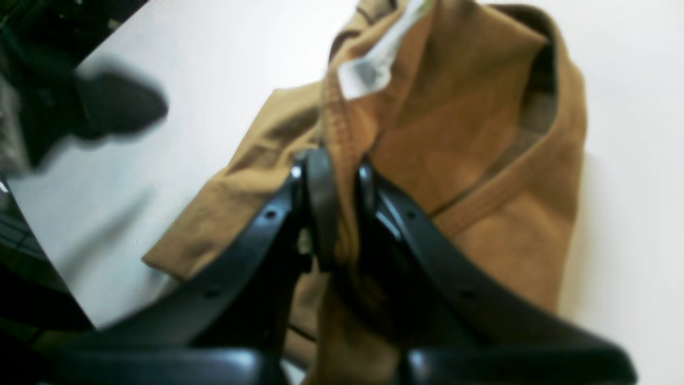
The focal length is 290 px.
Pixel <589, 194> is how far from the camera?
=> 16.8 centimeters
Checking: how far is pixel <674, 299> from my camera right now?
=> 13.7 centimeters
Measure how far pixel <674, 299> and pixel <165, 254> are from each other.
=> 29.3 centimeters
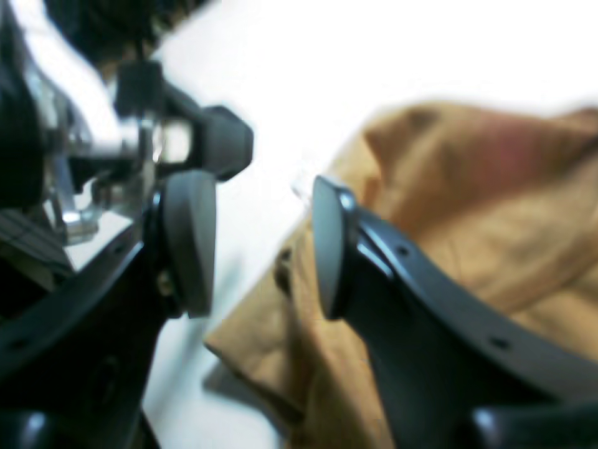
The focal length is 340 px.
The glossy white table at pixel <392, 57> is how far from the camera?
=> 33.6 centimeters
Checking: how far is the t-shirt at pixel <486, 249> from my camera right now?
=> 21.5 centimeters
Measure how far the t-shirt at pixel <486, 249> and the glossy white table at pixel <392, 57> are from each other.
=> 21.3 centimeters
